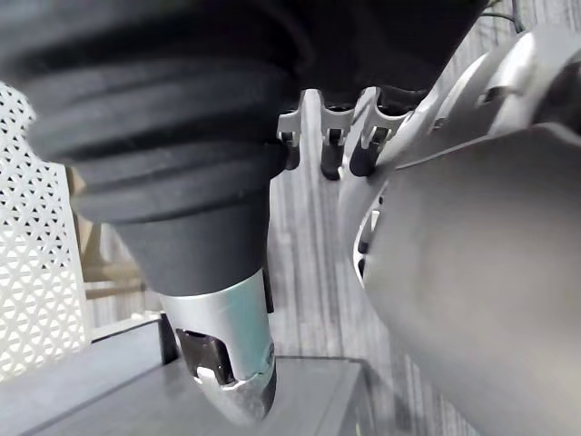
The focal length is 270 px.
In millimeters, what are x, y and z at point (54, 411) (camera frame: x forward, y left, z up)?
(515, 433, -348)

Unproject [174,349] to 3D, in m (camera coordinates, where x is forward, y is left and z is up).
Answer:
(0.790, 0.308, -0.348)

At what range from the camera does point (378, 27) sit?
0.197ft

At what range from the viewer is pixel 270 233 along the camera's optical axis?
2.219 ft

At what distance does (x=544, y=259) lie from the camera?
2.16 inches

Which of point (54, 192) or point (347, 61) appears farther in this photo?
point (54, 192)

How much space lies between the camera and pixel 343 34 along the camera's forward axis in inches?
2.46

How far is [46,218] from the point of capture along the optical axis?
0.300 m

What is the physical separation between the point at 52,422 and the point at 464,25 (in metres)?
0.709

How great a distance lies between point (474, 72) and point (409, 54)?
4.7 cm

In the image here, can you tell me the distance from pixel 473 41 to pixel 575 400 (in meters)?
0.697

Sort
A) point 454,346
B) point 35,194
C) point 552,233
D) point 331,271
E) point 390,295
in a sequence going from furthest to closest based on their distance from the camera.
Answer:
point 331,271, point 35,194, point 390,295, point 454,346, point 552,233

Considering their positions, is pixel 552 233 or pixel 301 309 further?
pixel 301 309

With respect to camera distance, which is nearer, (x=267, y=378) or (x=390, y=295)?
(x=267, y=378)

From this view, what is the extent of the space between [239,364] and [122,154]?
0.051 meters

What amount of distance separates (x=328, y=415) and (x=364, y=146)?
0.441 metres

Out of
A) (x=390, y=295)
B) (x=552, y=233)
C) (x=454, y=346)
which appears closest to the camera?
(x=552, y=233)

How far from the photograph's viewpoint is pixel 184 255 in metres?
0.051

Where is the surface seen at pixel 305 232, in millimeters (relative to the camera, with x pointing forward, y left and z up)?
(645, -53, -12)

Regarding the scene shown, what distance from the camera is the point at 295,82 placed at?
64mm

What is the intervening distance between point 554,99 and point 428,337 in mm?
69

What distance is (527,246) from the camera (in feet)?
0.188

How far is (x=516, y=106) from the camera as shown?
0.070m
